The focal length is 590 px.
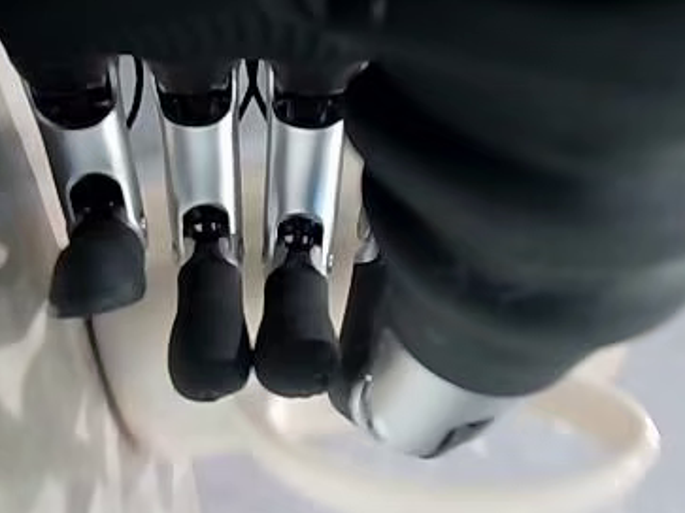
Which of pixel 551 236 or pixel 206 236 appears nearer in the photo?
pixel 551 236

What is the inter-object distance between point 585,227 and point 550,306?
0.045 feet

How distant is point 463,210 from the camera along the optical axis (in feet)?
0.225

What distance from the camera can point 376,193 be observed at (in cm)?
8.3

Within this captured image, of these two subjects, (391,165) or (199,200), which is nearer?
(391,165)

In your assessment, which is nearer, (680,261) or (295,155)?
(680,261)

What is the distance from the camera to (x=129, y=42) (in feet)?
0.248

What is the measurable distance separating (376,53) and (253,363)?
0.081 metres

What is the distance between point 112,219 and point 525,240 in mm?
94

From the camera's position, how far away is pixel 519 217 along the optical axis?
0.215ft

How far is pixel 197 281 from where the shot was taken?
14.0 centimetres

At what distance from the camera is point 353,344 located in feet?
0.381

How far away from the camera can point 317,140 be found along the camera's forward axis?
12.7 centimetres

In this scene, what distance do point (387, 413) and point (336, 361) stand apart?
0.016m

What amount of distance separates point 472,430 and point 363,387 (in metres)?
0.022

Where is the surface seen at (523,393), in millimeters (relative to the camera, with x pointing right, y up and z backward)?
(28, -22, -95)

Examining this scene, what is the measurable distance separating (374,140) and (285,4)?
1.8 cm

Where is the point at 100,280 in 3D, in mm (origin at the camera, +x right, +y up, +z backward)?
(-50, -5, -117)

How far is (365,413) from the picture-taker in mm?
118

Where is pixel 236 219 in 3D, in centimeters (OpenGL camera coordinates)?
(-2.8, 0.9, -15.3)

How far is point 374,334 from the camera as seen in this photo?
0.106m
